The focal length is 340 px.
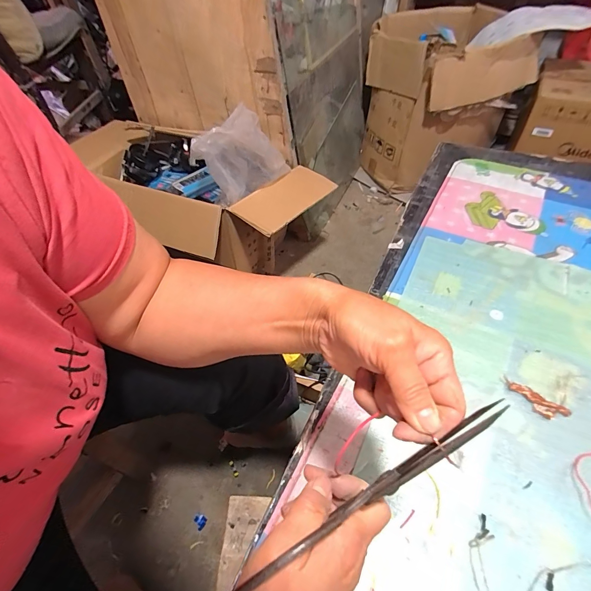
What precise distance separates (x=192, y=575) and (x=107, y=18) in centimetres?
123.4

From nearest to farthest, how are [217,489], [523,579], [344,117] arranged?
[523,579] → [217,489] → [344,117]

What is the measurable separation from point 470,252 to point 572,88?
2.457 feet

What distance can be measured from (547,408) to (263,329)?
42.0 centimetres

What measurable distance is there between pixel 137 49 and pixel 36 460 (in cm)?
100.4

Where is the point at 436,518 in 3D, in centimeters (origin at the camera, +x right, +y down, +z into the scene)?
(16.0, 25.4, 38.9)

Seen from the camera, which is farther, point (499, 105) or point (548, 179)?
point (499, 105)

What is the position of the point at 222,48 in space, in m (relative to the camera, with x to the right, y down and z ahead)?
(-0.165, -0.562, 0.778)

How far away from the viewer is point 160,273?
0.314 m

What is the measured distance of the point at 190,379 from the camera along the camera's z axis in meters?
0.367

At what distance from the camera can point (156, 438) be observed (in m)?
0.735

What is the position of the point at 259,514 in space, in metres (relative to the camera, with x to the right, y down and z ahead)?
(-0.044, 0.266, 0.415)

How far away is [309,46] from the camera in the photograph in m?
0.885

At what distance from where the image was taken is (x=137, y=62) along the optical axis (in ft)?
2.953

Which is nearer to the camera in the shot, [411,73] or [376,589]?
[376,589]

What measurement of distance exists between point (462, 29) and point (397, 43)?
10.95 inches

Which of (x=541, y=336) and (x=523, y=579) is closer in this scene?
(x=523, y=579)

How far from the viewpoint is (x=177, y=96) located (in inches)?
36.50

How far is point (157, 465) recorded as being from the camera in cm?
70.7

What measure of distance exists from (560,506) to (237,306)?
0.429 m

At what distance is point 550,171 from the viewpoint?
2.694 ft

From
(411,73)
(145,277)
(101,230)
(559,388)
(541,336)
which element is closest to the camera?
(101,230)

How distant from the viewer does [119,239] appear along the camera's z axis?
0.259 metres
